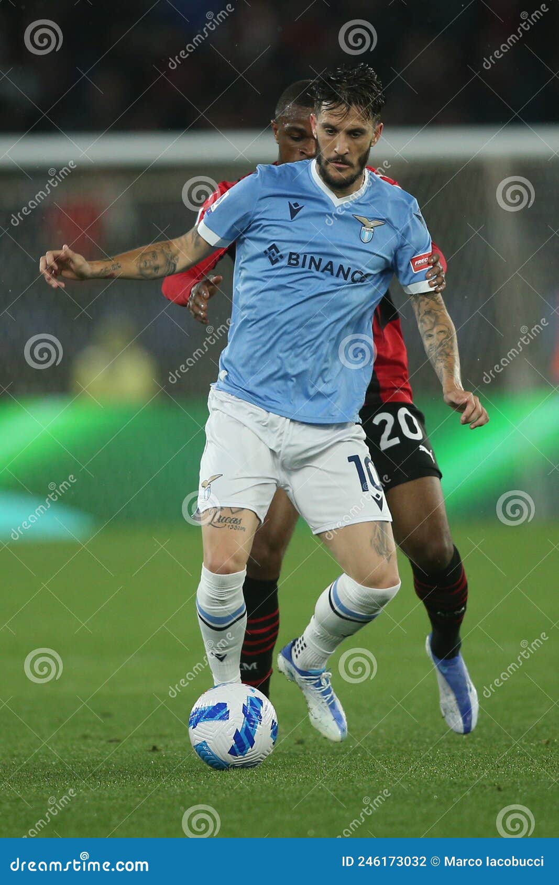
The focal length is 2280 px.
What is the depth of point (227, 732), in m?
6.930
